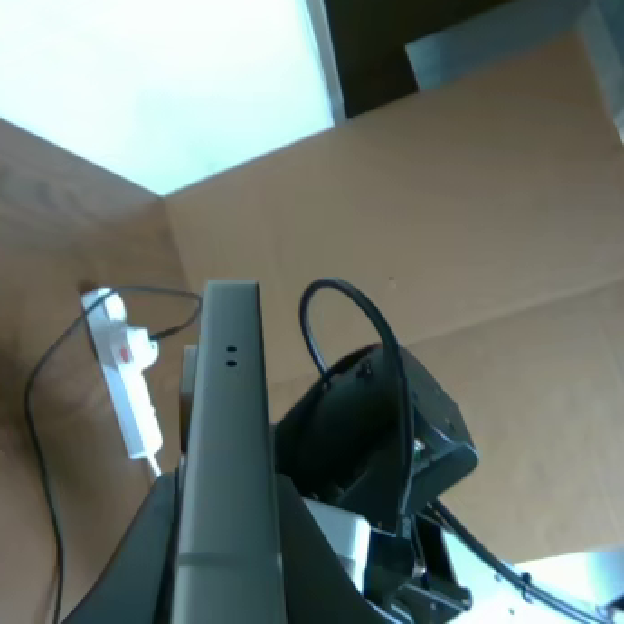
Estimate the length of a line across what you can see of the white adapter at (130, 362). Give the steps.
Physical span ~ 20.3 cm
Opposite edges: (108, 290), (158, 449)
Span in pixels = sqrt((158 - 108)**2 + (449 - 290)**2) = 167 px
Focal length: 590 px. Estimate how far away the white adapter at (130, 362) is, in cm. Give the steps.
Depth = focal length * physical span / span in pixels = 590 * 20.3 / 167 = 71.7 cm
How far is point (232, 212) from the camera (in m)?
1.11
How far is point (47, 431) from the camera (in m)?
0.56
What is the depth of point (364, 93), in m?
1.03
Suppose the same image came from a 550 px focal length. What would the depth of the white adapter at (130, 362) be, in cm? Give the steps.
Depth = focal length * physical span / span in pixels = 550 * 20.3 / 167 = 66.9 cm
